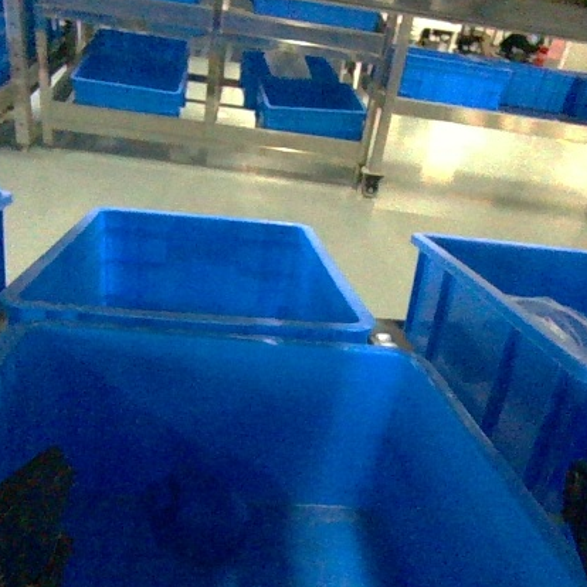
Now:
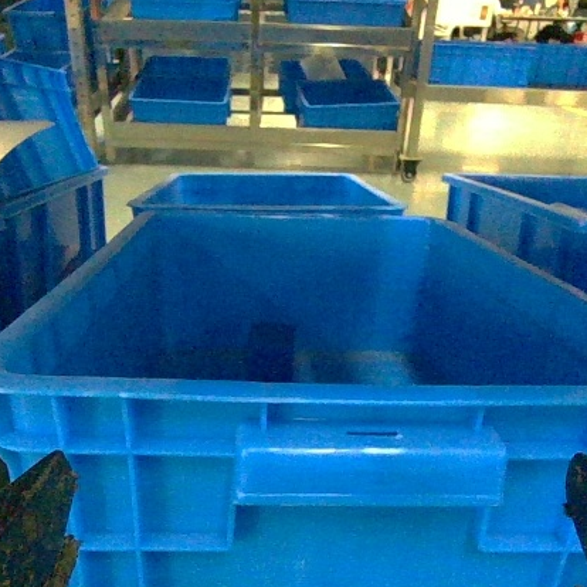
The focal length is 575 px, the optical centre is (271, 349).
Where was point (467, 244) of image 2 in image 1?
[456, 430]
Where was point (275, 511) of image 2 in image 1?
out of view
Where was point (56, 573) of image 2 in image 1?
on the gripper
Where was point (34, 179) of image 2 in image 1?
out of view
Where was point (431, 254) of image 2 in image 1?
[403, 404]
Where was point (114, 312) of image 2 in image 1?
out of view
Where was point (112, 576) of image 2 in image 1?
out of view
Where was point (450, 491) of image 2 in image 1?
out of view
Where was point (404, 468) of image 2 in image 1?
out of view
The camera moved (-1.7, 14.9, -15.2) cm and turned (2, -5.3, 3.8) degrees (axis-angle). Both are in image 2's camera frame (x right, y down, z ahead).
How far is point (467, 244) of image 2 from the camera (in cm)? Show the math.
Match in image 1: (456, 430)
Lens distortion: small
Without the rotation = (456, 430) rotated by (-2, 5.3, -3.8) degrees = (524, 439)
Shift in y = 439 - 244 = 195 px
Pixels from centre = 439 - 349 = 90 px
Depth = (focal length · move down - pixels from centre · move ahead) / shift = (575 · 14.9 - 90 · (-15.2)) / 195 = (8567.5 - (-1368)) / 195 = 9935.5 / 195 = 51.0 cm
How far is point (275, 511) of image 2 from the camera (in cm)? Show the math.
Match in image 1: out of view, so can't triangulate
Depth by eye ≈ 23.8 cm
